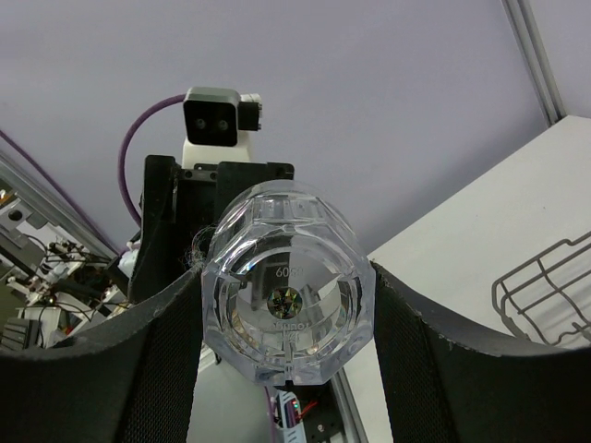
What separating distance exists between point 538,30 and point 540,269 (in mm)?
505

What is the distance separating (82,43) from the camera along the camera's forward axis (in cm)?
65.9

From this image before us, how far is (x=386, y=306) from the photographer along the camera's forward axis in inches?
4.61

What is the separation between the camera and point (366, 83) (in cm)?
76.3

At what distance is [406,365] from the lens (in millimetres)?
96

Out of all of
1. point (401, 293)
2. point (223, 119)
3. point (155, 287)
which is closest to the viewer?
point (401, 293)

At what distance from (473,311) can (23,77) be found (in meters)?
0.911

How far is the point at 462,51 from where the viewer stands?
76.3 centimetres

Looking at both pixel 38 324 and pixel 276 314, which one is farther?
pixel 38 324

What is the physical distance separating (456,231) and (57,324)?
0.841m

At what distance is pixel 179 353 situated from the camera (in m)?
0.103

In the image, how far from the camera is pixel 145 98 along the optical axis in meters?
0.714

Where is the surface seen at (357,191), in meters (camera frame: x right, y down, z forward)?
(0.154, -0.074, 0.868)

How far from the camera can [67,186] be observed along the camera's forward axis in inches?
30.16

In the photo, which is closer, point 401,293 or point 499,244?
point 401,293

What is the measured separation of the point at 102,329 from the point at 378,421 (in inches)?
23.02

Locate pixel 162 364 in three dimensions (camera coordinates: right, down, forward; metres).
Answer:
(-0.033, 0.036, 0.091)

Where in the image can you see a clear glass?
(288,295)
